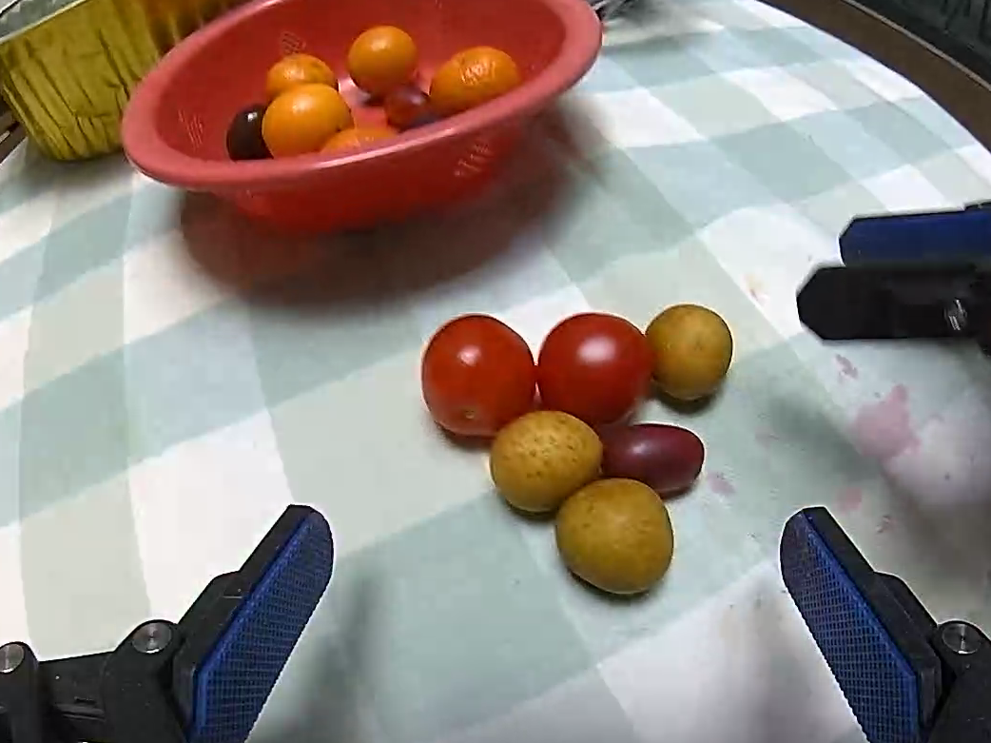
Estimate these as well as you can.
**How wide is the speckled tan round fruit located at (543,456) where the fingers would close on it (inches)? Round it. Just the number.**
1

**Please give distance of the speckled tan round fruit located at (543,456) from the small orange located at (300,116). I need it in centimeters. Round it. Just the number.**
17

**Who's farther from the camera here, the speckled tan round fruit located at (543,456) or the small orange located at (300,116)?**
small orange

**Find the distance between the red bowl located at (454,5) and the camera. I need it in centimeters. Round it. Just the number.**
26

